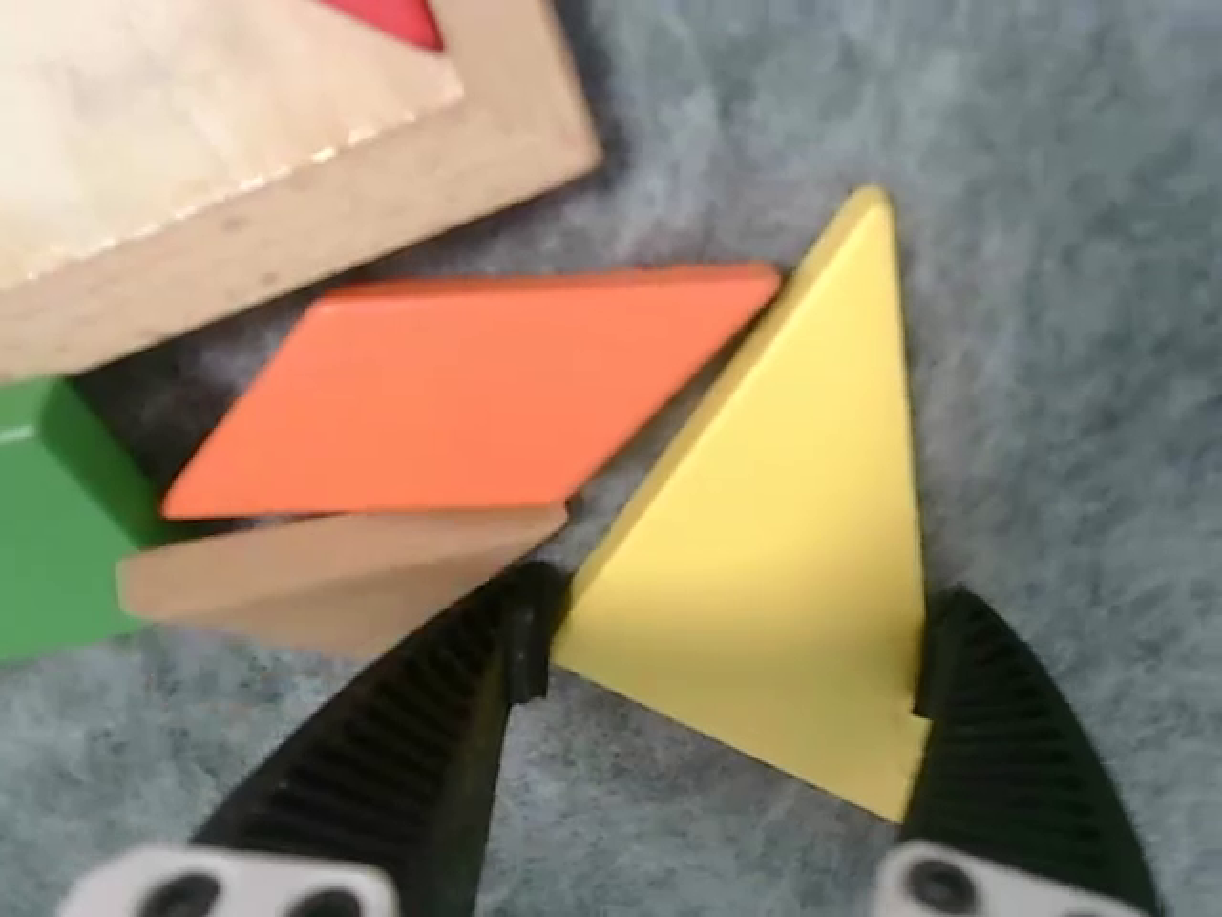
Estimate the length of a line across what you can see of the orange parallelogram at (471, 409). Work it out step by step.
Physical size: about 2.6 cm
Edge pixels: (465, 277), (477, 506)
Apparent size = sqrt((477 - 465)^2 + (506 - 277)^2) = 229 px
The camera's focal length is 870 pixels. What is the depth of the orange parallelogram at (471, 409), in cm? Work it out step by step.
Depth = focal length * physical size / apparent size = 870 * 2.6 / 229 = 9.9 cm
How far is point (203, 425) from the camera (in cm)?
10.4
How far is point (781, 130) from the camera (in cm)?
8.7
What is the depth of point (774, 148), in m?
0.088
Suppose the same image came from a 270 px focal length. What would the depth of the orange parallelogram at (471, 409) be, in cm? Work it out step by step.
Depth = focal length * physical size / apparent size = 270 * 2.6 / 229 = 3.1 cm
